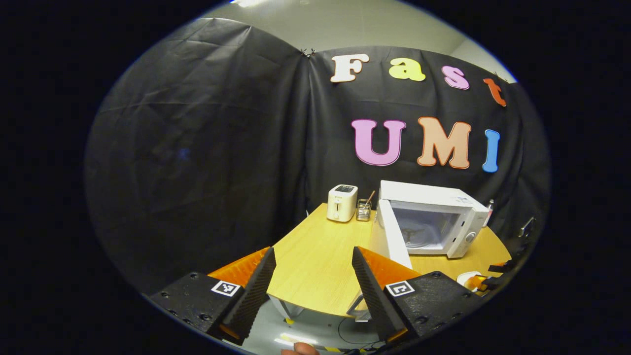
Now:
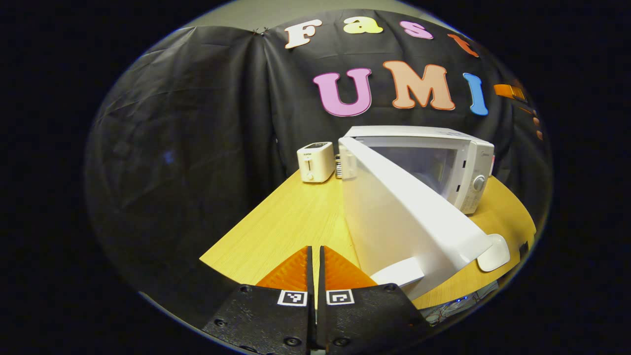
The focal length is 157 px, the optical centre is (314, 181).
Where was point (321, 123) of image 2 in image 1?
[350, 166]
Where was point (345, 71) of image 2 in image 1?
[383, 121]
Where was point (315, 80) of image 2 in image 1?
[353, 123]
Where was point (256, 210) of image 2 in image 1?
[286, 239]
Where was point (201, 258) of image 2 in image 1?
hidden
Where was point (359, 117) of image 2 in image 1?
[385, 167]
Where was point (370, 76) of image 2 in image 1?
[404, 130]
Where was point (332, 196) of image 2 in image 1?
[353, 235]
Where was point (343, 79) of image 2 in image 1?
[379, 129]
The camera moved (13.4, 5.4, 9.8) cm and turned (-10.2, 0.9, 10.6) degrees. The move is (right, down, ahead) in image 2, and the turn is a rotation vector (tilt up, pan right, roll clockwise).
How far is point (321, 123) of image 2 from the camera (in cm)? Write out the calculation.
Same point in image 1: (350, 166)
Lens distortion: too large to triangulate
Depth by eye ≈ 82.8 cm
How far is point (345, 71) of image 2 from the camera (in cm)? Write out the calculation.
Same point in image 1: (383, 121)
Lens distortion: too large to triangulate
Depth by eye ≈ 62.9 cm
